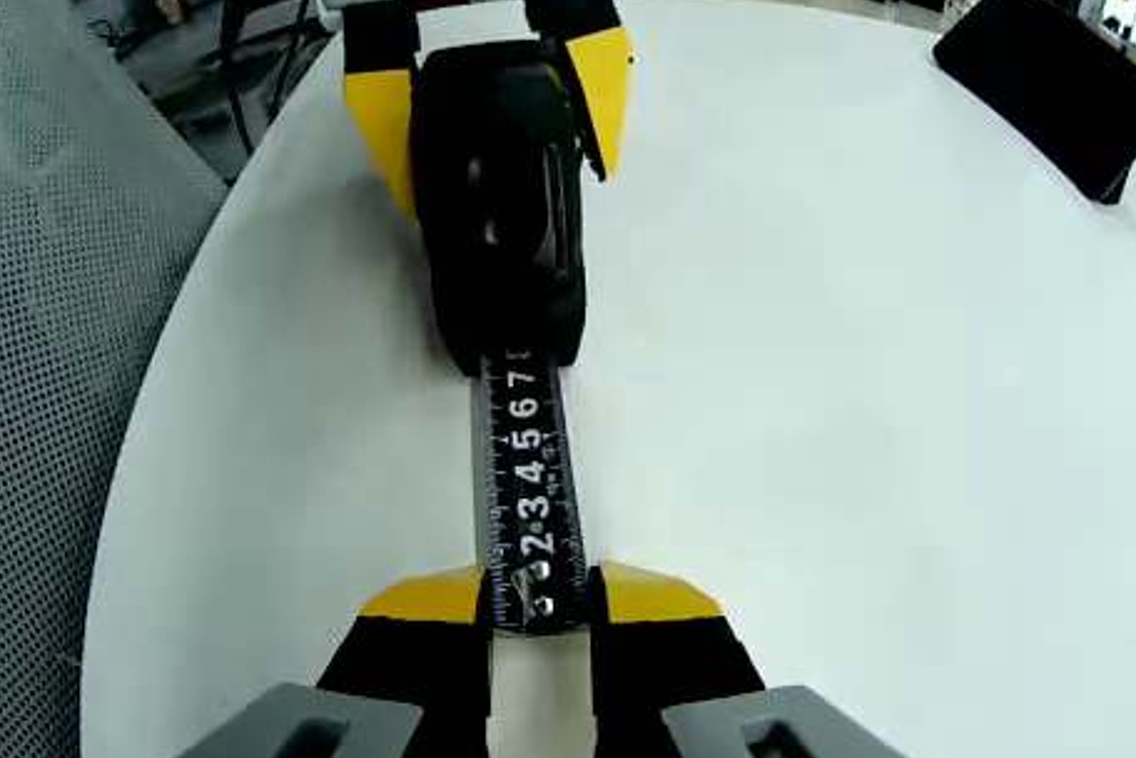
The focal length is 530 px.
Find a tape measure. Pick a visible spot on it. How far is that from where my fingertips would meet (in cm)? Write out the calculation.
Where the fingertips would meet: pixel (540, 562), depth: about 12.5 cm
Tape measure: pixel (531, 499), depth: about 12.9 cm
Forward = object depth - fingertip depth = 12.9 - 12.5 = 0.4 cm
Right of the fingertips: about -0.2 cm
Down from the fingertips: about -1.6 cm
Distance = sqrt(forward^2 + right^2 + down^2) = sqrt(0.4^2 + (-0.2)^2 + (-1.6)^2) = 1.7 cm
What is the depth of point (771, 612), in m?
0.113
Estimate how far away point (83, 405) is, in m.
0.162
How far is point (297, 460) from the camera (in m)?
0.152
